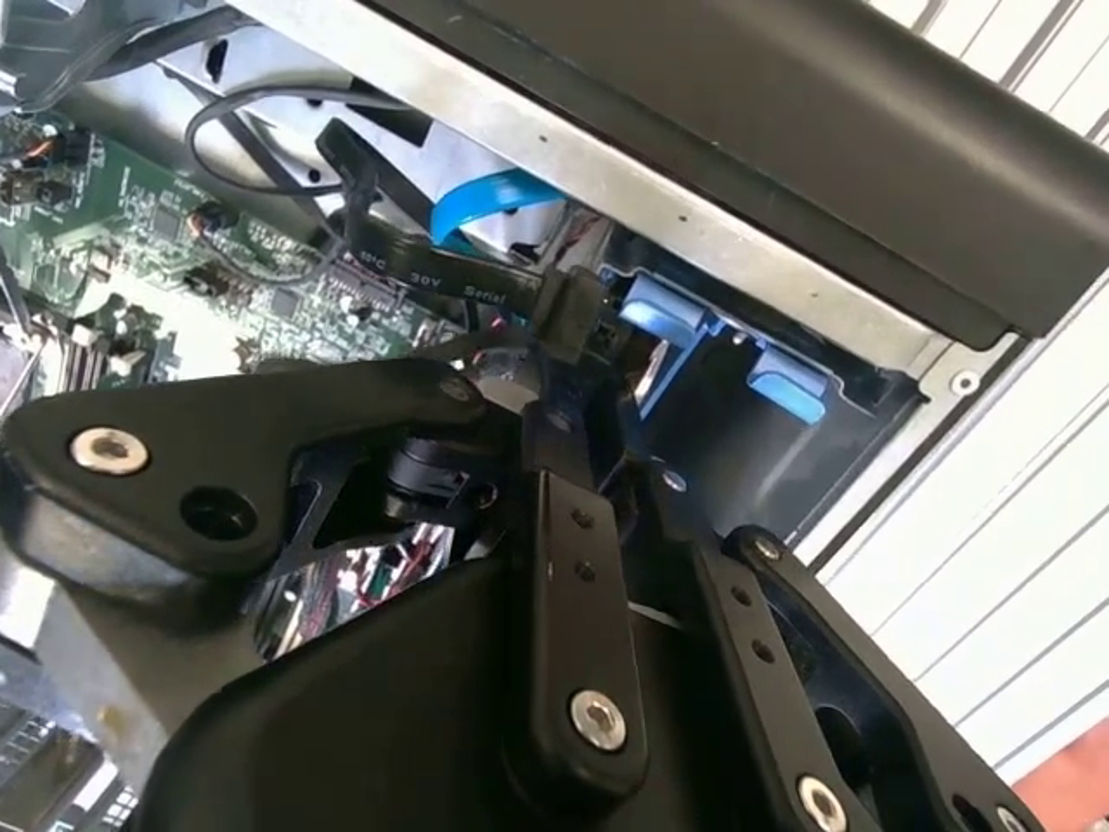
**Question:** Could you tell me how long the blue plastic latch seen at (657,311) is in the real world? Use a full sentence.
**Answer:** In real life, the blue plastic latch seen at (657,311) is about 1.6 centimetres long.

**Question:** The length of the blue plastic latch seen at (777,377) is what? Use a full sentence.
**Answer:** The true length of the blue plastic latch seen at (777,377), not its pixel size, is 1.5 centimetres.

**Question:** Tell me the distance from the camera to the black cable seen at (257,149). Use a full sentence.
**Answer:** Seen from the camera, the black cable seen at (257,149) lies at a depth of 28.3 centimetres.

